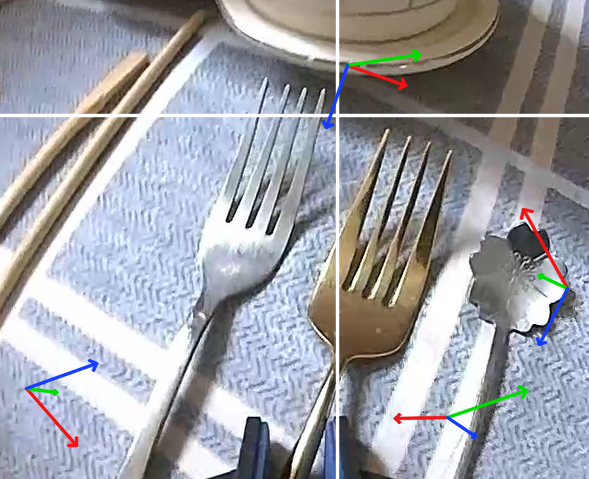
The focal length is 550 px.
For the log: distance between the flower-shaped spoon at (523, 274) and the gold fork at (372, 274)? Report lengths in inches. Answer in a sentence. It comes to 1.6 inches.
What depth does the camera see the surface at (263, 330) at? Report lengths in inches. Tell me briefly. Approximately 5.5 inches.
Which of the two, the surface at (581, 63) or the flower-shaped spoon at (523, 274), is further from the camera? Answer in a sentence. The surface at (581, 63) is further away.
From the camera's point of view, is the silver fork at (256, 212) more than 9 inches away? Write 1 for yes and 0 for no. 0
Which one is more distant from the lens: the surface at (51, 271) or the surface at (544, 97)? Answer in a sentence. The surface at (544, 97) lies farther out.
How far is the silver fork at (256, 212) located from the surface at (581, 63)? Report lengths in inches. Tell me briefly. Looks like 5.6 inches.
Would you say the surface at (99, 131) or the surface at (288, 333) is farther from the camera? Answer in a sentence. The surface at (99, 131) is the more distant one.
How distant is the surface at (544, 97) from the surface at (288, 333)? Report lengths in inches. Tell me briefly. ~5.0 inches
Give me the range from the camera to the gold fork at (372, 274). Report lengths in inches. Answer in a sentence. Its depth is about 5.7 inches.
